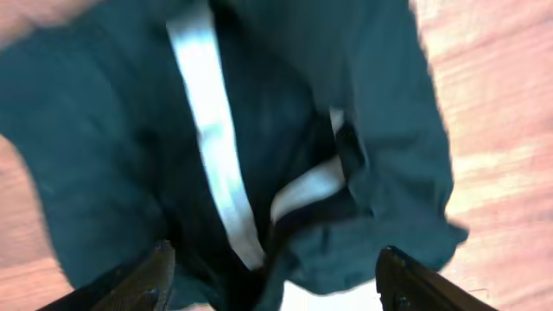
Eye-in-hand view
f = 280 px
For the white strip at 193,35 to switch to the other side of the gripper, must it move left or right in the camera's view? Return JSON.
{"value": "right"}

Splitting the image down the middle and listing items per half, on which half's list, left or right, does the garment at 100,177 appear? Return JSON.
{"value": "left"}

